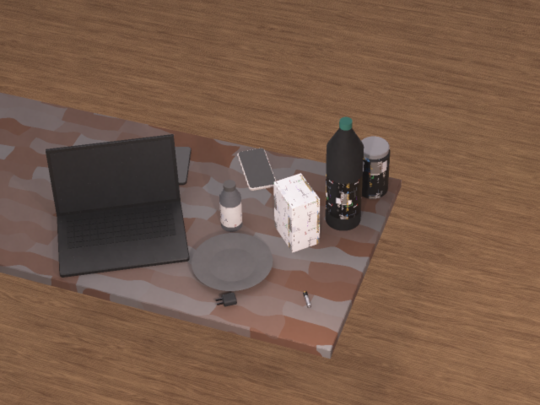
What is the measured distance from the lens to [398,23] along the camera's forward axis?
16.710 feet

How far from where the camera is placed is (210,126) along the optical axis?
460.9 centimetres

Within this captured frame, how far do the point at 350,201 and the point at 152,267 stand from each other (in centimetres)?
50.1

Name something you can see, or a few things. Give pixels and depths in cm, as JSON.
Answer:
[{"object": "plate", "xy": [232, 261], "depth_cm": 286.1}, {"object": "laptop", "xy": [117, 205], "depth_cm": 298.8}]

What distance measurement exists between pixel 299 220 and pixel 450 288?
1.280 m

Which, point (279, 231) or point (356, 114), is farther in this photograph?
point (356, 114)

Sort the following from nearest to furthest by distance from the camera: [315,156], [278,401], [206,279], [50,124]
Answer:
1. [206,279]
2. [50,124]
3. [278,401]
4. [315,156]

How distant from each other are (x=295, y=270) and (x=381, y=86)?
2.066 metres

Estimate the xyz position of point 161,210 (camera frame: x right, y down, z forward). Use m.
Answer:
(-0.271, 0.020, 2.987)

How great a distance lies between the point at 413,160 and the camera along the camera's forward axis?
14.566 ft

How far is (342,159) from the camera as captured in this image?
278.1 cm

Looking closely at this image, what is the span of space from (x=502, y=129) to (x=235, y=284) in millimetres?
2066

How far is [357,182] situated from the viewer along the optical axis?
9.329 feet

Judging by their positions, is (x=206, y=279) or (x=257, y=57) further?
(x=257, y=57)

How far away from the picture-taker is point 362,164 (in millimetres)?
2827

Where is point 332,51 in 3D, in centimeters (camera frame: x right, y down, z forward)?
(26.0, -62.3, 495.1)

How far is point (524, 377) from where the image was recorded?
3686mm

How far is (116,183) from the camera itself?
2.955 metres
